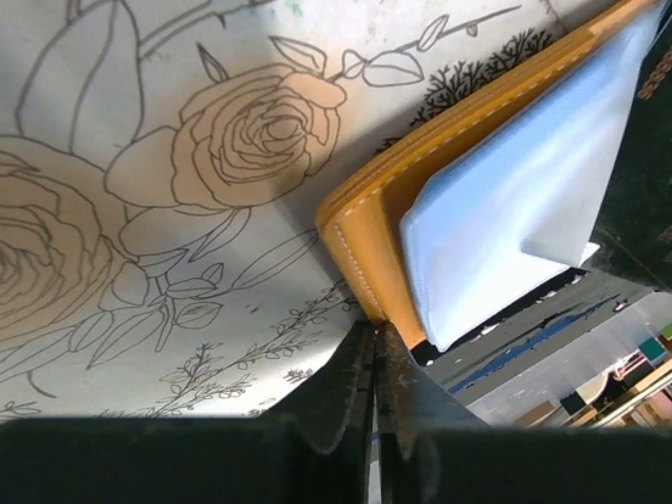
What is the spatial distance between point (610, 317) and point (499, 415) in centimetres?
17.6

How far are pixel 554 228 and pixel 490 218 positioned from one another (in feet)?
0.09

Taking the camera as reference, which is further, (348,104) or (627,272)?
(627,272)

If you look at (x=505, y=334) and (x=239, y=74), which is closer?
(x=239, y=74)

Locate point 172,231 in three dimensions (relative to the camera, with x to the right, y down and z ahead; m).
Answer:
(-0.025, -0.003, 0.083)

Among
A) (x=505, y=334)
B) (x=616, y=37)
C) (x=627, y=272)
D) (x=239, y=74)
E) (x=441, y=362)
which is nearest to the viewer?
(x=239, y=74)

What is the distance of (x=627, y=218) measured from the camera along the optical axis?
0.13 metres

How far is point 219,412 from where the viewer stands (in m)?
0.15

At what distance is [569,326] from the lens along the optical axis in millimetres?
294

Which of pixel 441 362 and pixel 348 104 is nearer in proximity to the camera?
pixel 348 104

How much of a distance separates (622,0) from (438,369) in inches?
6.67

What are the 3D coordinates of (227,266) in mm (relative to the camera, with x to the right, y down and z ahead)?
(-19, 3, 97)

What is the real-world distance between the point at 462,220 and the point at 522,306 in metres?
0.13

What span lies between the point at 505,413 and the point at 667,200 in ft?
1.31

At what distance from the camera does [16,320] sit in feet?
0.27

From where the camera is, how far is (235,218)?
8.8cm

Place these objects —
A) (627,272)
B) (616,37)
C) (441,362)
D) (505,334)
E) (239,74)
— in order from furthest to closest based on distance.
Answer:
(505,334), (441,362), (627,272), (616,37), (239,74)

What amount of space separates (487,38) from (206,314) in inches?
2.85

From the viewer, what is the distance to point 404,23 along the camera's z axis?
0.07 meters

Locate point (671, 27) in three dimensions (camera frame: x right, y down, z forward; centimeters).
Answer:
(6.3, -4.2, 9.3)

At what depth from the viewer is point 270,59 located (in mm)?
68

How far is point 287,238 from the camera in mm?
99

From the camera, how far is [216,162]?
0.08 metres
